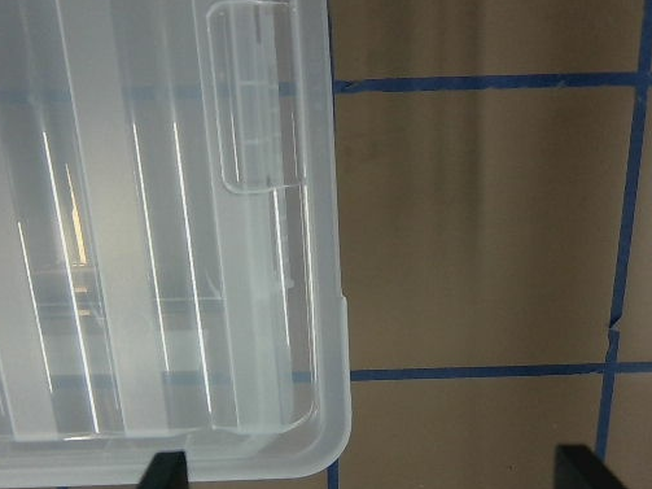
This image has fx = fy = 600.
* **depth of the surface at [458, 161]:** 47.1 centimeters.
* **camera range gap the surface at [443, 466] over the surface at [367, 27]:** 10.1 centimeters.
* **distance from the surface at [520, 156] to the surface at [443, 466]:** 28.3 centimeters.
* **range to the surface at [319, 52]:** 26.8 centimeters.
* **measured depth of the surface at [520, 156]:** 47.1 centimeters.
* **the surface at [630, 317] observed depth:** 50.8 centimeters.
